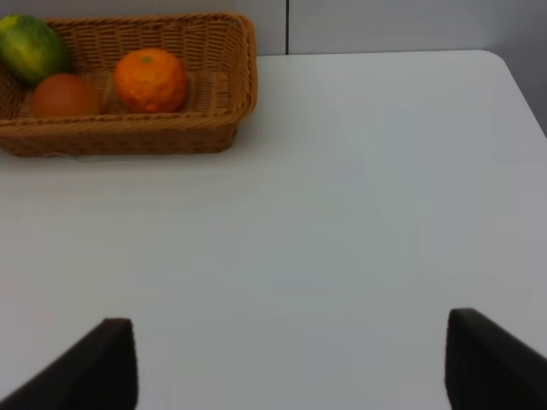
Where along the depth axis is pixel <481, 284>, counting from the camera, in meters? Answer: 0.446
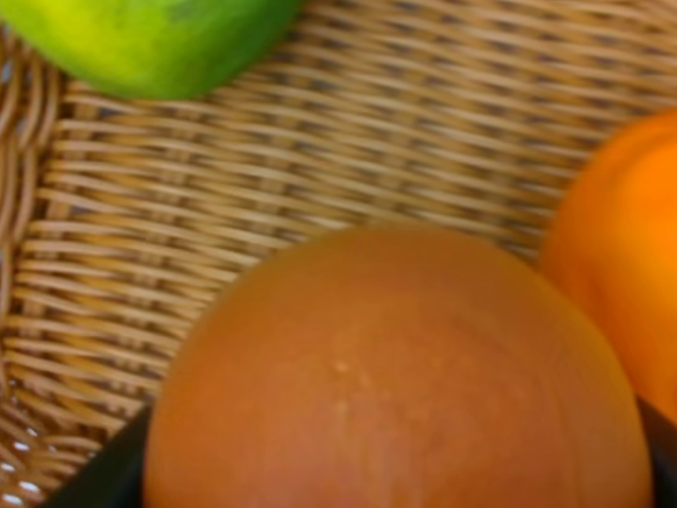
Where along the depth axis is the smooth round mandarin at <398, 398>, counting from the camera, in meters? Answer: 0.077
